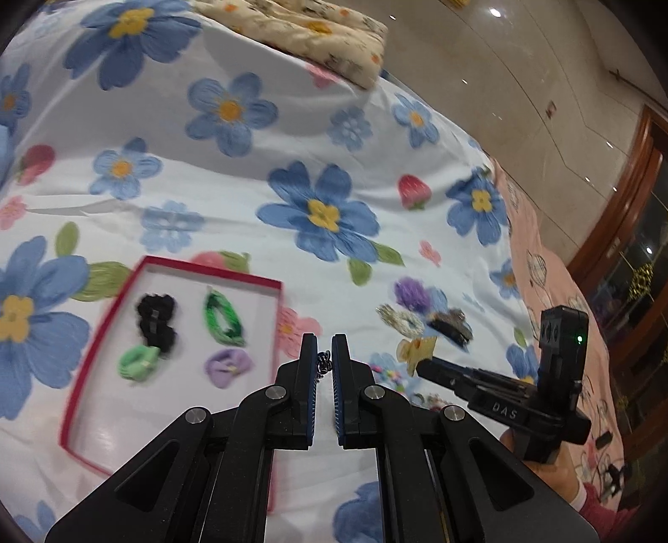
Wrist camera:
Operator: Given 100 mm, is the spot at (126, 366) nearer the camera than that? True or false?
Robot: false
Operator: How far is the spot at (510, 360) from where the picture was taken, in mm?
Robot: 509 mm from the camera.
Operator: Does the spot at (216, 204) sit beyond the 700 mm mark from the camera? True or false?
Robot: false
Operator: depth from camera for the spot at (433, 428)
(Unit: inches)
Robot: The spot at (433, 428) sits about 2.5 in away.
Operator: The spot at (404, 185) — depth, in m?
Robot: Maybe 0.658 m.
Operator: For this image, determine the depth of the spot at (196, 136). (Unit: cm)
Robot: Approximately 38.3 cm.
